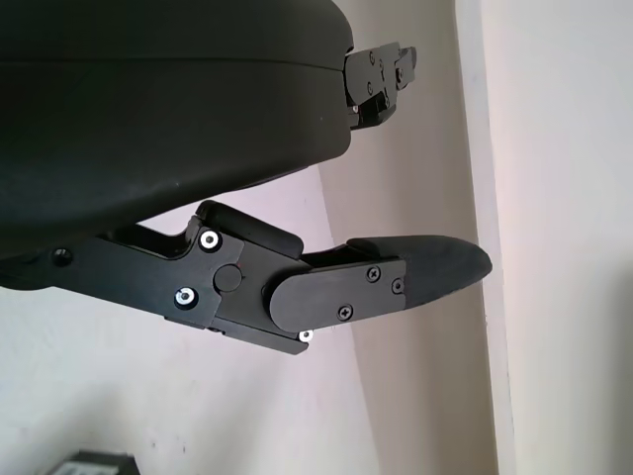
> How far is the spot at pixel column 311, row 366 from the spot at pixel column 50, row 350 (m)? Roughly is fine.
Close to 0.37m.
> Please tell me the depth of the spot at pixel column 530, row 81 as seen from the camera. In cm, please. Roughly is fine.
Depth: 43cm.
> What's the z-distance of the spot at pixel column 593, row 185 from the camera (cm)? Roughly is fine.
The spot at pixel column 593, row 185 sits about 44cm away.
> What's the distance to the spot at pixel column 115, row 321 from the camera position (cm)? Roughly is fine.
Depth: 24cm.
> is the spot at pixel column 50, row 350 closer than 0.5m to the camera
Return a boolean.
True
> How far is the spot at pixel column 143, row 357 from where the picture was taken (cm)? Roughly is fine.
That's 26cm.
